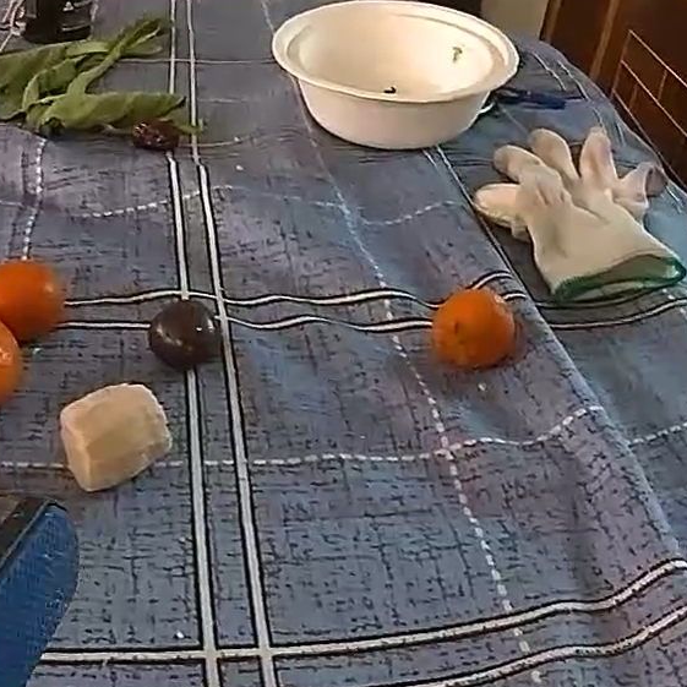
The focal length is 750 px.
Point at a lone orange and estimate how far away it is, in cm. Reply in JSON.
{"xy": [473, 328], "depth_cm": 27.6}
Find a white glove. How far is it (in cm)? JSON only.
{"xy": [577, 208], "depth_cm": 36.9}
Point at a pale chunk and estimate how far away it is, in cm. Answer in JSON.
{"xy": [114, 435], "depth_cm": 20.5}
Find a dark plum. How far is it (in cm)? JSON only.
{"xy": [185, 334], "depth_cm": 25.8}
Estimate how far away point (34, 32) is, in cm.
50.4
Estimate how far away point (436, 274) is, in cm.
33.6
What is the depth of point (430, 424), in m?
0.255
